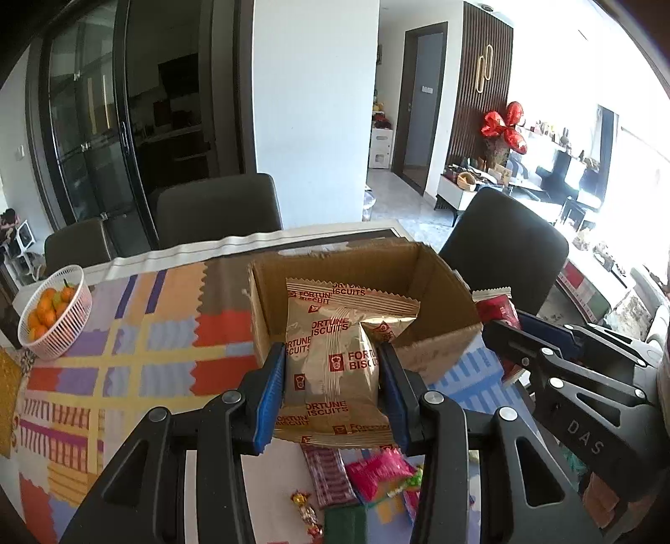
### hey which is further back, the spot at (408, 277) or the spot at (508, 193)
A. the spot at (508, 193)
B. the spot at (408, 277)
A. the spot at (508, 193)

### The spot at (508, 193) is how far from the spot at (195, 339)?
A. 3.008 metres
B. 5.378 metres
A. 3.008 metres

### From the viewpoint of this shot, is the spot at (535, 254) under 1.1 metres away?
A. No
B. Yes
B. Yes

### Answer this for the image: the spot at (195, 339) closer to the camera than the spot at (187, 433)?
A. No
B. Yes
A. No

### What's the distance to the spot at (164, 144) from the camera position?
A. 2.371 metres
B. 3.662 metres
A. 2.371 metres

### Say the depth of the spot at (498, 455).
A. 0.037 metres
B. 0.103 metres
C. 0.073 metres
D. 0.052 metres
D. 0.052 metres

### How far apart, point to point, are the spot at (187, 433) and the spot at (498, 455)?
A. 0.097 metres
B. 0.020 metres
C. 0.044 metres
A. 0.097 metres

### Between the spot at (535, 254) and the spot at (408, 277), what's the distance?
A. 0.063 metres
B. 0.253 metres
C. 0.127 metres
D. 0.505 metres
D. 0.505 metres

